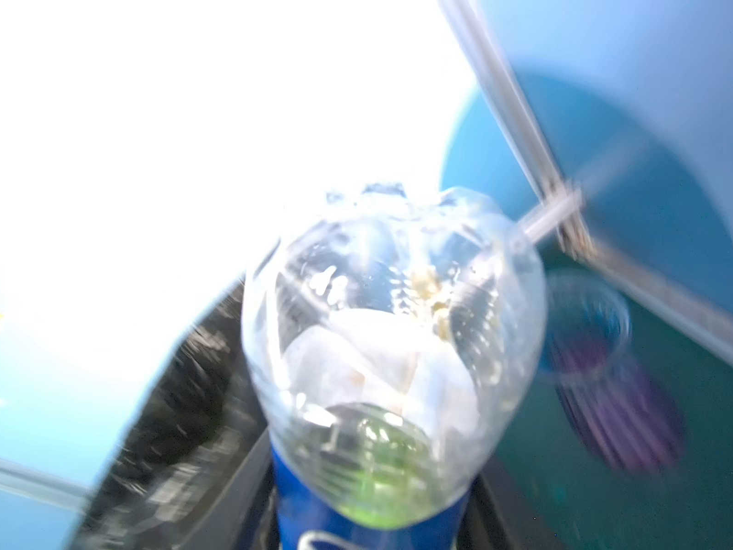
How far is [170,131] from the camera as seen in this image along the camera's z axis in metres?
0.41

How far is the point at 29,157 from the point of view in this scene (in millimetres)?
399

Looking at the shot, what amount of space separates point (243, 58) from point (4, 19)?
0.26m

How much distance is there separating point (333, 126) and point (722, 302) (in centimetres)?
52.9

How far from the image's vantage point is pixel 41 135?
1.274 feet

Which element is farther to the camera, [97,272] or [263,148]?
[97,272]

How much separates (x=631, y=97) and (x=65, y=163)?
68.3 centimetres

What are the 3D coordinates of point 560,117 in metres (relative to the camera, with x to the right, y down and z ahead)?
(0.256, -0.196, 0.402)

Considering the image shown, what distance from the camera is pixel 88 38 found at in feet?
1.14

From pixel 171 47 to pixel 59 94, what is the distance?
156 mm

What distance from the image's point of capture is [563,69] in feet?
1.10

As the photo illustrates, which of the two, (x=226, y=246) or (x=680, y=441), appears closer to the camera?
(x=680, y=441)

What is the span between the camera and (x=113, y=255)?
48.8 centimetres

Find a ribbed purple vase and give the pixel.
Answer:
[620,419]

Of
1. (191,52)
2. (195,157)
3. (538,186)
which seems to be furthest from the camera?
(538,186)

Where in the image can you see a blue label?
[320,515]

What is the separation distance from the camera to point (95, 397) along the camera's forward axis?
0.63 metres

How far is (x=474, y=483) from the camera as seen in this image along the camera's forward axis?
2.76 inches

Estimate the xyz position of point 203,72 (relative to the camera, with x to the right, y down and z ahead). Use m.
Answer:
(-0.214, -0.249, 0.383)
